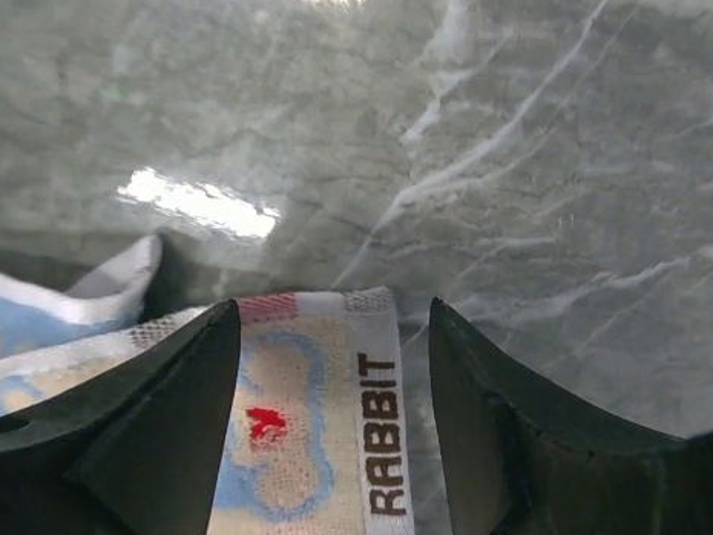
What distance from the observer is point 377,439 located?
0.163 metres

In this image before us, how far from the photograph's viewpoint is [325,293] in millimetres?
159

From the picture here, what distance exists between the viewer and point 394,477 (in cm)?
16.4

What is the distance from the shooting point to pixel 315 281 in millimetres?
160

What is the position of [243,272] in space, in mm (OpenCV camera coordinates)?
(-30, 1, 162)

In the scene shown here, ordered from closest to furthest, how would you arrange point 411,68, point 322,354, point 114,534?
point 114,534
point 411,68
point 322,354

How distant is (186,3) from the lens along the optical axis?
0.139m

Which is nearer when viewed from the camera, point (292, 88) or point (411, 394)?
point (292, 88)

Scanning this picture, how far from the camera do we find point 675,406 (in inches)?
6.30

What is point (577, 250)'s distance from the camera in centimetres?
14.9

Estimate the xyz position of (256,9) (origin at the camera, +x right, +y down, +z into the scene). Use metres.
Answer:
(-0.023, -0.060, 0.138)

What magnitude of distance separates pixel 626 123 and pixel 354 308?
0.079 m

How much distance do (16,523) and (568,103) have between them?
130 mm

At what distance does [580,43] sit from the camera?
132mm

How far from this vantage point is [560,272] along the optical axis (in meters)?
0.151

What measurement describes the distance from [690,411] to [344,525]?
0.318ft

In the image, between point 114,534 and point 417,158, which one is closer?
point 114,534

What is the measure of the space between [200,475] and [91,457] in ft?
0.158

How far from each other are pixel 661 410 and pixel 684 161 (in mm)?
66

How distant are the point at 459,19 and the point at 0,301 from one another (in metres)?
0.131

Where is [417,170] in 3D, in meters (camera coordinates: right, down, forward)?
(0.015, -0.024, 0.147)

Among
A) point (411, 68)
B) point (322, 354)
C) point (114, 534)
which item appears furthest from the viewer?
point (322, 354)

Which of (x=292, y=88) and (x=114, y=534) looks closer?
(x=114, y=534)
